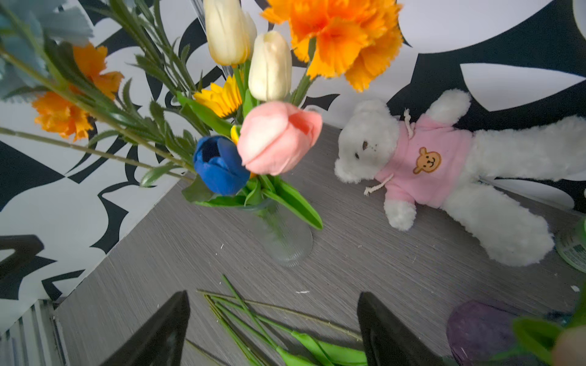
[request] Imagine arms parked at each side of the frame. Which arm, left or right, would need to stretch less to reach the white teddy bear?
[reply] Right.
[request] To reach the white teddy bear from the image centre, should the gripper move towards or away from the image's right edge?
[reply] Towards.
